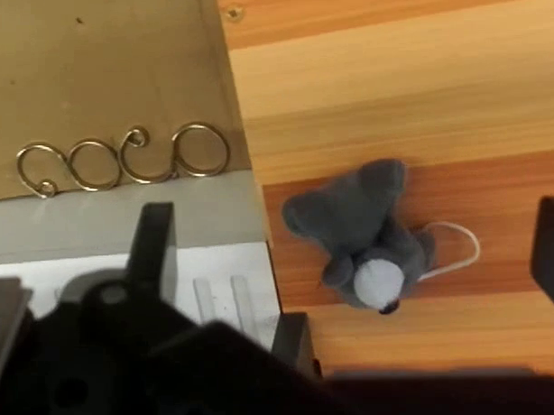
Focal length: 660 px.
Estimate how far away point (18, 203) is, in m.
0.430
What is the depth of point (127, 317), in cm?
10.7
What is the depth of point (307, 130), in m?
0.277
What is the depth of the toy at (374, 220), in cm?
28.0
